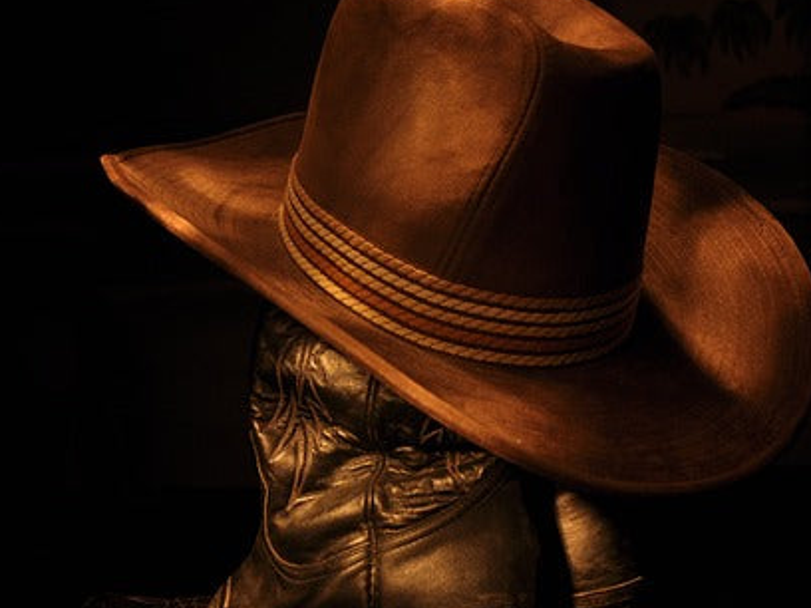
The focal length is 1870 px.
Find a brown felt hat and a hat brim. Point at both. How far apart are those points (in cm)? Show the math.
Brown felt hat: pixel (513, 239), depth ≈ 93.6 cm
Hat brim: pixel (579, 414), depth ≈ 94.6 cm
Offset in the image plane ≈ 9.4 cm
Depth offset = 94.6 - 93.6 = 1.0 cm
Total distance = √(offset in the image plane² + depth offset²) = √(9.4² + 1.0²) = 9.5 cm
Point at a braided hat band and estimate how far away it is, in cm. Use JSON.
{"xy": [446, 299], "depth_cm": 93.0}
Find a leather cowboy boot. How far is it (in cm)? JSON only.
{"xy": [344, 561], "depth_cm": 98.0}
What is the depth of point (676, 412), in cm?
98.9
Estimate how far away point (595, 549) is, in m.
1.044
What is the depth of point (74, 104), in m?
1.309
